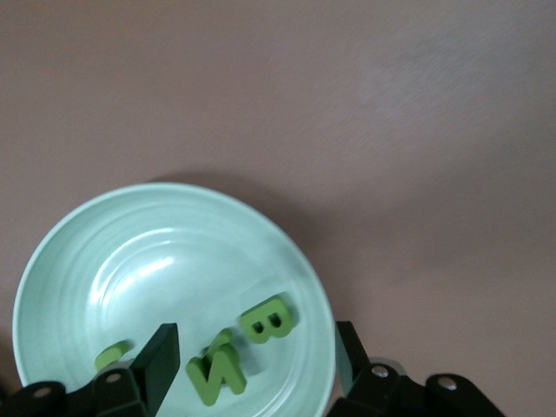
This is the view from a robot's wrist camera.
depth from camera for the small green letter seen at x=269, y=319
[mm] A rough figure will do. 211 mm
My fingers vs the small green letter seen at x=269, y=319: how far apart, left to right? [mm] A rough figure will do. 5 mm right
